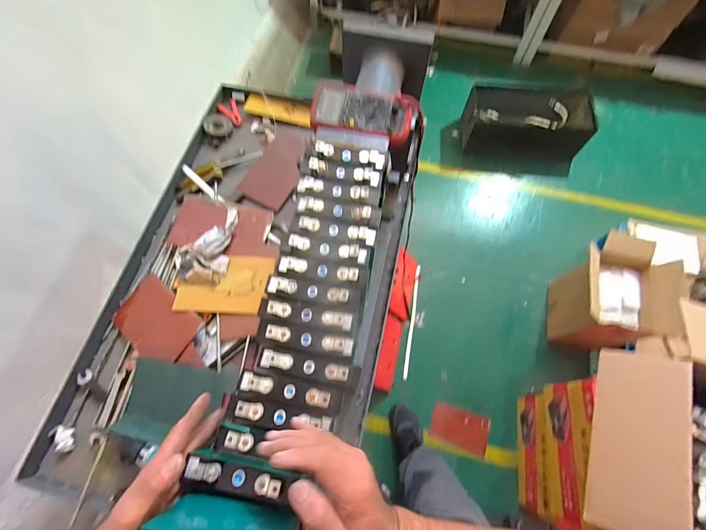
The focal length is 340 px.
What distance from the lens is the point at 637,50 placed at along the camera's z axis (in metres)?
1.852

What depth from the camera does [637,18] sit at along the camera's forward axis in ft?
5.570

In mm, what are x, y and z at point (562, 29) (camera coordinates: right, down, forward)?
(1124, -1258, 1806)

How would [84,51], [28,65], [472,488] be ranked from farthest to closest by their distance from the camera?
[472,488] → [84,51] → [28,65]

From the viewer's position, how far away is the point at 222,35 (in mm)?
1644

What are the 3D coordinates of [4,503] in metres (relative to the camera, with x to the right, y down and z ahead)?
(-1.068, 0.731, 1.032)

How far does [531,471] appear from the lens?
1.194 meters

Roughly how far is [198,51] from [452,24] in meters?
1.496

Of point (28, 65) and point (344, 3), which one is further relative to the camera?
point (344, 3)

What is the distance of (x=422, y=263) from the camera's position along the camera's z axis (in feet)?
5.106

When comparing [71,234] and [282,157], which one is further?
[71,234]

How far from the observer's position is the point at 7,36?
0.857 m

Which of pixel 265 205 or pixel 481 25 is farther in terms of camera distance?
pixel 481 25

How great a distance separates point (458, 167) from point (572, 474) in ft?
4.567

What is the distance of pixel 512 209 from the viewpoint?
165.7 cm

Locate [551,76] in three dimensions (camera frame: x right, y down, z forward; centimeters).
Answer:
(118.8, -112.9, 202.0)

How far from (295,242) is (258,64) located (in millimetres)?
1824

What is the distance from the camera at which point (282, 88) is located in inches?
77.26

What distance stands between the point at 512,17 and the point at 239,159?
7.439 feet

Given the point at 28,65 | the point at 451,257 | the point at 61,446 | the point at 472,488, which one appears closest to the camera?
the point at 61,446

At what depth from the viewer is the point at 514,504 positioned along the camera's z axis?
121.2 centimetres

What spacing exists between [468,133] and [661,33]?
1.176m

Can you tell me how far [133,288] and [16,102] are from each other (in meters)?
0.646
